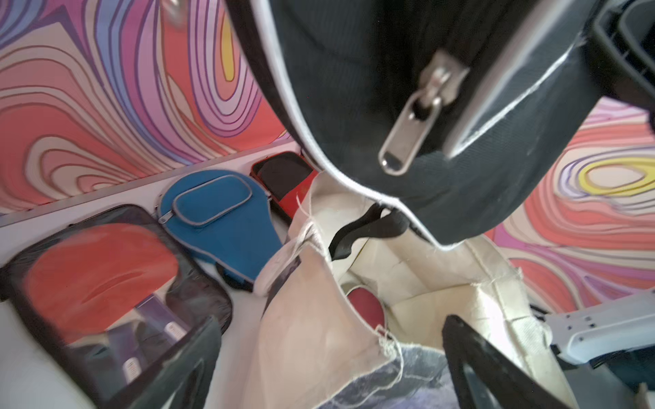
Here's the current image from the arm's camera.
[INFO] lateral correction for the black strap @ (390,226): 43 mm right
[INFO] the black strap @ (390,226) depth (from camera): 161 mm
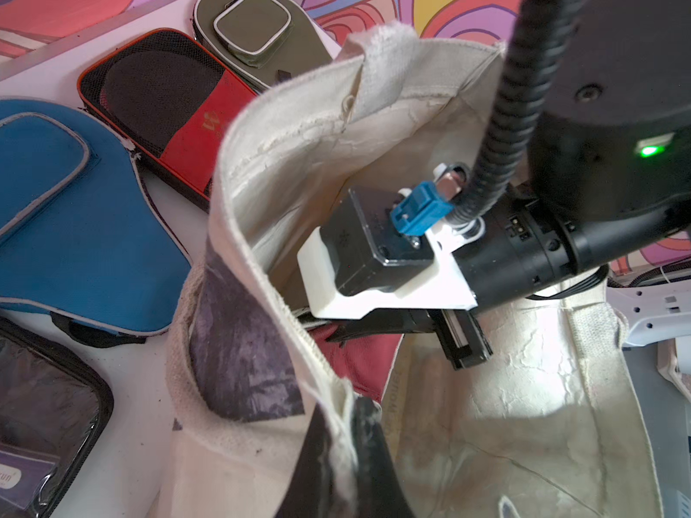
[INFO] lateral correction for the blue case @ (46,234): 279 mm left
[INFO] the blue case depth (from camera): 277 mm
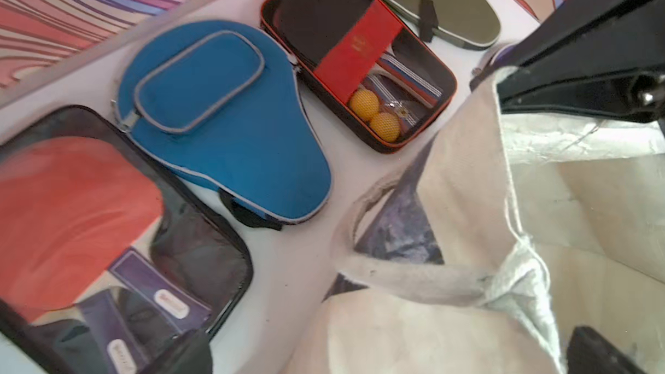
[INFO] lateral correction for the blue case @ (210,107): 205 mm left
[INFO] the black strap @ (250,219) depth (from camera): 416 mm
